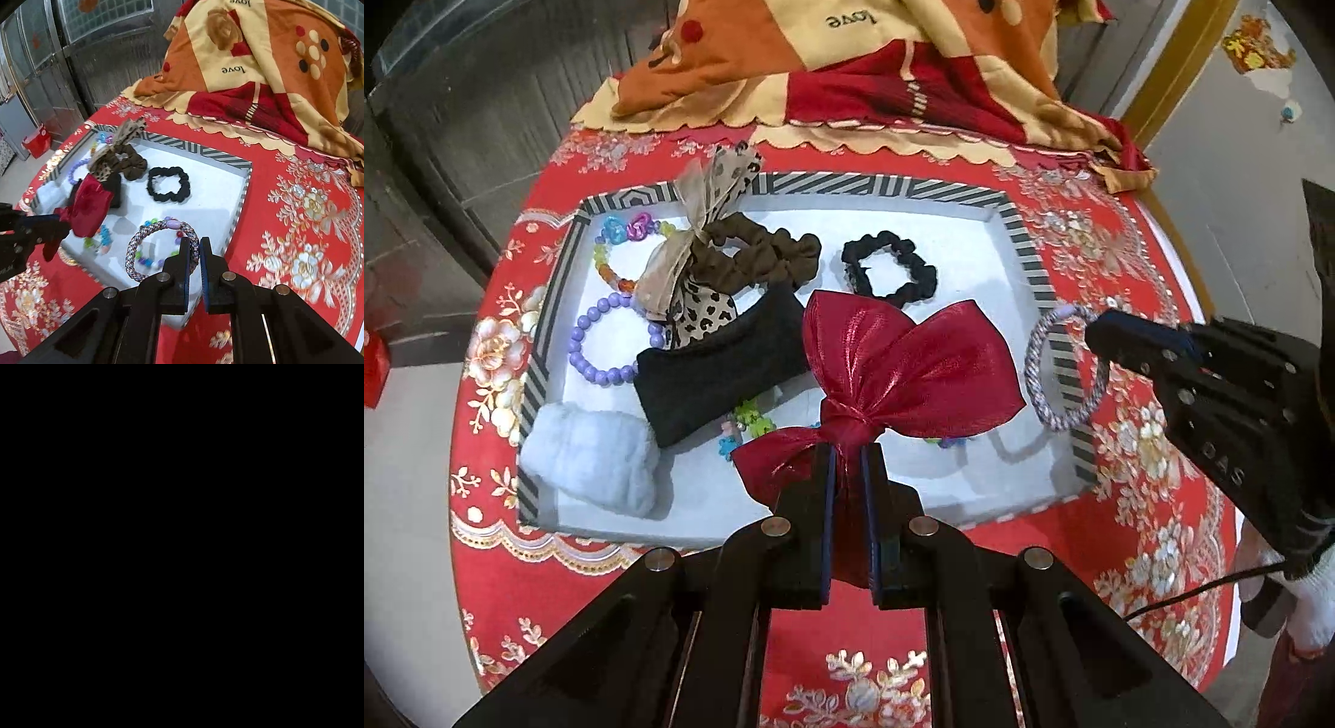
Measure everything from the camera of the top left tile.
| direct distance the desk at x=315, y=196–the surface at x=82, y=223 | 33.1 centimeters |
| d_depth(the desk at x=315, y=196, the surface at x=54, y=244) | 9.8 centimeters |
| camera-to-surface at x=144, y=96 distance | 44.7 centimeters |
